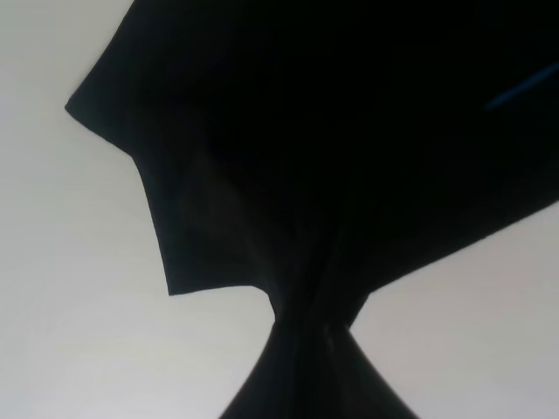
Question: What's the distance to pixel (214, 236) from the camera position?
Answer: 297 millimeters.

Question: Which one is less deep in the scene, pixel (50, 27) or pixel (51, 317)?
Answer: Pixel (50, 27).

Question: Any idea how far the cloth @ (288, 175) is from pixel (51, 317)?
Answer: 164 millimeters.

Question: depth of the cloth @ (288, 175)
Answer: 287 millimeters.

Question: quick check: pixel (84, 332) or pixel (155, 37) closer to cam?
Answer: Pixel (155, 37).

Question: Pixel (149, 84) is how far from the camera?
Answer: 278 millimeters.

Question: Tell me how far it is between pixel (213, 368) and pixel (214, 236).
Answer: 83 millimeters.

